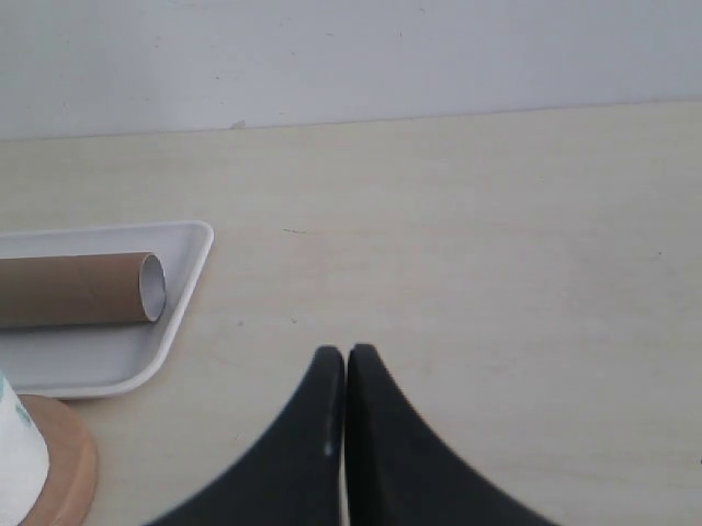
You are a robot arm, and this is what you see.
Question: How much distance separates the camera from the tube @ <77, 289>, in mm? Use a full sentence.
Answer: The tube @ <77, 289> is at a depth of 375mm.

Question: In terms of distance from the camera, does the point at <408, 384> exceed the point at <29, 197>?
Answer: No.

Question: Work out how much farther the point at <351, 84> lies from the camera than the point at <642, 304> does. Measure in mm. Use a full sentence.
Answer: Depth-wise, the point at <351, 84> exceeds the point at <642, 304> by 280mm.

